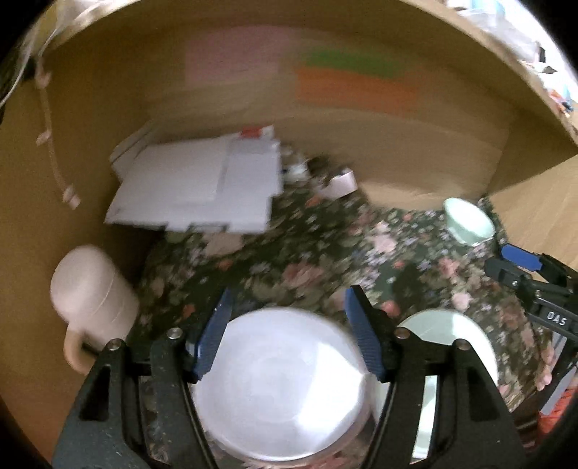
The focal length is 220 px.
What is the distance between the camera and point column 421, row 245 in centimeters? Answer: 36.5 cm.
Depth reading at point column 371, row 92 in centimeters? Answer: 28.8 cm.
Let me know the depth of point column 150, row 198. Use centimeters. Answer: 21.7 cm.
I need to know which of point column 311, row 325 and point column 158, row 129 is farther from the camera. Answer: Point column 158, row 129.
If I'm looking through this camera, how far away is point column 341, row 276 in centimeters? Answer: 30.9 cm.
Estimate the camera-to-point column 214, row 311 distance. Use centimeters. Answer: 8.9 cm.
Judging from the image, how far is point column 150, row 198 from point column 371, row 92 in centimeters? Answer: 35.6 cm.
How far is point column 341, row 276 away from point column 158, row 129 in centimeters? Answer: 38.8 cm.
